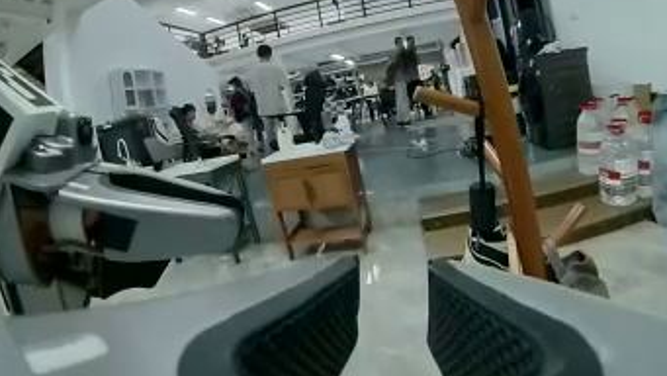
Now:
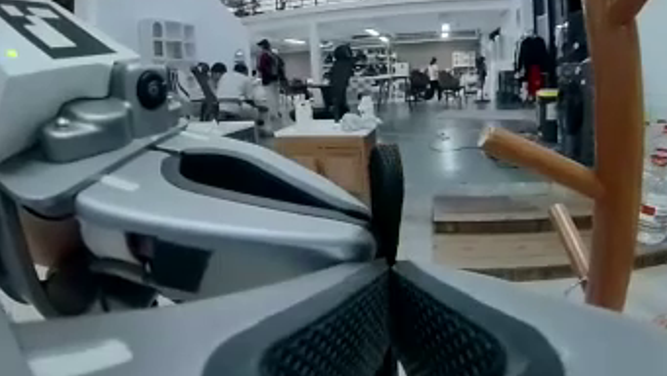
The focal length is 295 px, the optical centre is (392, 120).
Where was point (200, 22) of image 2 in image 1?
[168, 67]
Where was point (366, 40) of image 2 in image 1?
[333, 65]
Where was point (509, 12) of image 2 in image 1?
hidden
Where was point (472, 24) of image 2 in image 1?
[432, 36]
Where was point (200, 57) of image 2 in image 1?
[171, 101]
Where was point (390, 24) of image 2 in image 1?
[353, 47]
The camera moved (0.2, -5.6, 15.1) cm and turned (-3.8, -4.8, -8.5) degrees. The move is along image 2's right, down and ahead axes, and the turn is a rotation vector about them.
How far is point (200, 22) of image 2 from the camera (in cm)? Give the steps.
Same point in image 1: (168, 67)
Lens distortion: too large to triangulate
Depth ≈ 458.2 cm
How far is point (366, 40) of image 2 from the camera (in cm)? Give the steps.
Same point in image 1: (333, 65)
Lens distortion: small
Without the rotation = (333, 65) rotated by (3.8, 4.8, 8.5) degrees = (368, 39)
Shift in x = 368 − 366 = 2 px, too small to triangulate
Depth ≈ 654.2 cm
